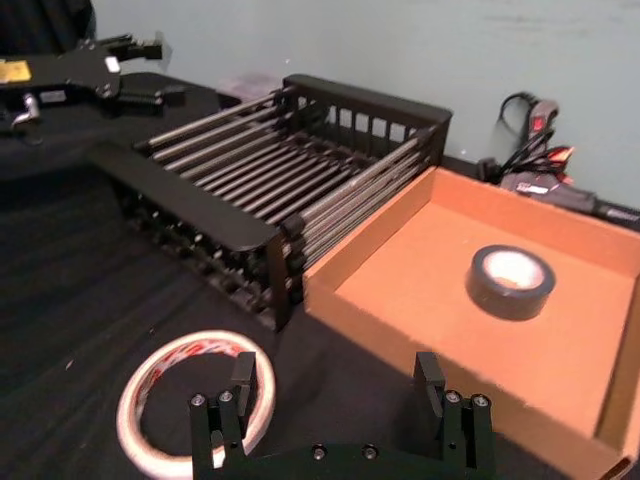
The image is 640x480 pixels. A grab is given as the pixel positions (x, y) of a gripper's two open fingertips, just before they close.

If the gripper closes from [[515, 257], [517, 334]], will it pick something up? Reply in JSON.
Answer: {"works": true}

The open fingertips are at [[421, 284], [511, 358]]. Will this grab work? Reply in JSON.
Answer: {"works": false, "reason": "misses"}

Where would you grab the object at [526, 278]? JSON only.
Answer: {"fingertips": [[454, 270], [561, 309]]}

